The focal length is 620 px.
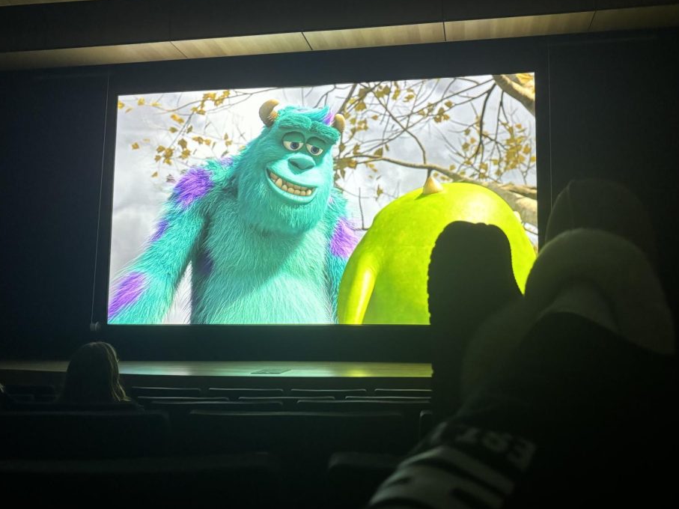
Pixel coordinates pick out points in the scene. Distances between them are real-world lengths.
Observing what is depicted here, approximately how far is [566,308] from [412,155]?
4278 millimetres

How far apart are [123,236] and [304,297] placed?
1.61 m

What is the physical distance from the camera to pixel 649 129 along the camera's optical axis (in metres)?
4.38

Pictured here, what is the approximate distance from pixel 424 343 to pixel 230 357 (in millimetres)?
1532

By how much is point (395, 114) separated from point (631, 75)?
5.68 feet

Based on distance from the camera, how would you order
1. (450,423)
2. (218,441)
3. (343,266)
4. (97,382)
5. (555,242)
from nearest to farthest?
(450,423) → (555,242) → (218,441) → (97,382) → (343,266)

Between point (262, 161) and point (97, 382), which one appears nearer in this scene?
point (97, 382)

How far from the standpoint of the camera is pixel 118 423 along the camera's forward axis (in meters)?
1.18

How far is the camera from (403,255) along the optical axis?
4.49 meters

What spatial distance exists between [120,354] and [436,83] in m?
3.32

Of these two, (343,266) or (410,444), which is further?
(343,266)

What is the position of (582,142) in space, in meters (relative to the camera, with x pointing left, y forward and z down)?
(-1.77, 4.46, -0.81)

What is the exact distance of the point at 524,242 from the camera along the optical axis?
177 inches

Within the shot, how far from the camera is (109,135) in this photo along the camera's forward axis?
5.31 m

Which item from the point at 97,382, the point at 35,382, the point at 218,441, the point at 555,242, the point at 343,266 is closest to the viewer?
the point at 555,242

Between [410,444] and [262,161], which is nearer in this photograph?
[410,444]

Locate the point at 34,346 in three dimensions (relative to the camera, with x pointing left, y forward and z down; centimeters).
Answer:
(249, 518, 76)

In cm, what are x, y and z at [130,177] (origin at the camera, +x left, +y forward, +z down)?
(172, 518, -63)

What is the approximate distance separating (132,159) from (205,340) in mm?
1625

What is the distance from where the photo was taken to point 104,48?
4.98 metres

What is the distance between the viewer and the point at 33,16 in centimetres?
505

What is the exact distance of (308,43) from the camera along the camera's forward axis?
4870 mm

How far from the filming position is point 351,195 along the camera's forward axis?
471 centimetres
